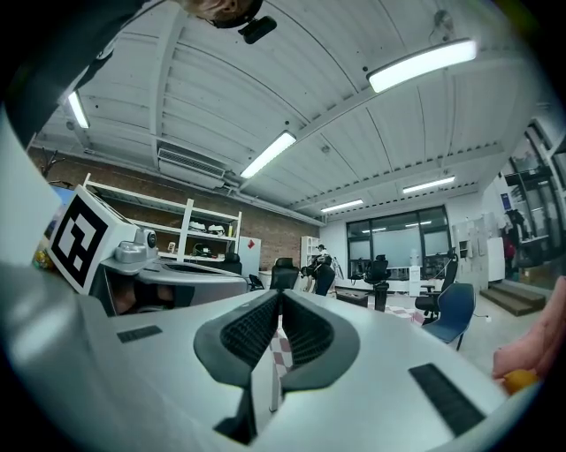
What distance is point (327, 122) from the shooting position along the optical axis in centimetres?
131.8

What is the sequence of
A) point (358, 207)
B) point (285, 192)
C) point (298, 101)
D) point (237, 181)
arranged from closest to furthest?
point (298, 101) → point (237, 181) → point (285, 192) → point (358, 207)

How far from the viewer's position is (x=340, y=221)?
5.174m

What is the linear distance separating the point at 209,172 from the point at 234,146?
0.767 meters

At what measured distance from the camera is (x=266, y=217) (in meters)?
4.089

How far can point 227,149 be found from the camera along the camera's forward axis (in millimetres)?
2175

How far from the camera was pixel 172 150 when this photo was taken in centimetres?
190.1

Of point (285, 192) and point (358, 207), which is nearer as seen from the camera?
point (285, 192)

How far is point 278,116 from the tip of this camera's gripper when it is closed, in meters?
2.094

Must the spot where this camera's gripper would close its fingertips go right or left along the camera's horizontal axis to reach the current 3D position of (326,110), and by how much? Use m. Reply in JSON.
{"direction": "right", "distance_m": 0.588}

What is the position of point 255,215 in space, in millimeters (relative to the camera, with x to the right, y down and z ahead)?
(-783, -254, 3844)

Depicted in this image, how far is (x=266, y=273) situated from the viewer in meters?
3.310

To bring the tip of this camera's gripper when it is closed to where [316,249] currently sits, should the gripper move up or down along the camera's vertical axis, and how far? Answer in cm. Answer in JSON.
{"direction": "down", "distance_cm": 89.7}

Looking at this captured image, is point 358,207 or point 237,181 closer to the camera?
point 237,181

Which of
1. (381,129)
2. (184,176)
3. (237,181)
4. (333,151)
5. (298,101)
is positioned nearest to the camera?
(298,101)

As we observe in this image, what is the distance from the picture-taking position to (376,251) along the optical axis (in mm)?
4083

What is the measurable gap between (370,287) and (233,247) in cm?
446.2

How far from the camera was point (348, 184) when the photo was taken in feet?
10.293

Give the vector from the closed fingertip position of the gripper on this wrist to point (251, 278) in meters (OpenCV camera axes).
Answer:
(-0.611, 1.047, 2.470)

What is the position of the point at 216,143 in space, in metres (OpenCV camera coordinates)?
(-1.157, -1.431, 2.008)

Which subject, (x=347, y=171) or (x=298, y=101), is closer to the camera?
(x=298, y=101)

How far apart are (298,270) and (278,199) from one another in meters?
2.670

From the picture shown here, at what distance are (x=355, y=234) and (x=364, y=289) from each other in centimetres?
202.7

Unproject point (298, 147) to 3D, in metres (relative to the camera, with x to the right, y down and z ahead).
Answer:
(0.284, -1.330, 2.123)

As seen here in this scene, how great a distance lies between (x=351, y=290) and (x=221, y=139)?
18.905 ft

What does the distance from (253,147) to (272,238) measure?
2678 mm

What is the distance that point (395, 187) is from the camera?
2.920 metres
